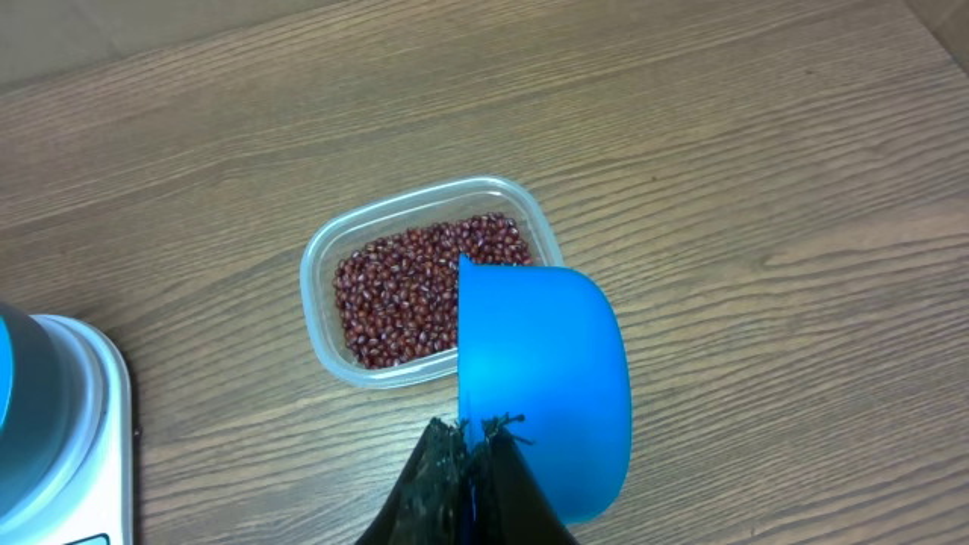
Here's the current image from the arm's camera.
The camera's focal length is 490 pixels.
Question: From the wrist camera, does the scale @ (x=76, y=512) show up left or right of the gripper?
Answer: My answer: left.

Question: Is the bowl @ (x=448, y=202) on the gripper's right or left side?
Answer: Going by the photo, left.

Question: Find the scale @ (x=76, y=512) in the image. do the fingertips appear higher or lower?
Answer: The fingertips are higher in the image.

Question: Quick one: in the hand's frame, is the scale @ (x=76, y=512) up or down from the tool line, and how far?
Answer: The scale @ (x=76, y=512) is 0.195 meters down.

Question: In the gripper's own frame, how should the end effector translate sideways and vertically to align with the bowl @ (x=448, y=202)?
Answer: Go 0.023 meters left and 0.025 meters down.

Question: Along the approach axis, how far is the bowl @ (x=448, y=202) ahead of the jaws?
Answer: 0.248 meters ahead.

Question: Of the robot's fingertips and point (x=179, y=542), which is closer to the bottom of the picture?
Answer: Point (x=179, y=542) is closer to the bottom edge than the robot's fingertips.

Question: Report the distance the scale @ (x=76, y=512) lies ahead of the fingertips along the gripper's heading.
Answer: Something like 0.142 meters.

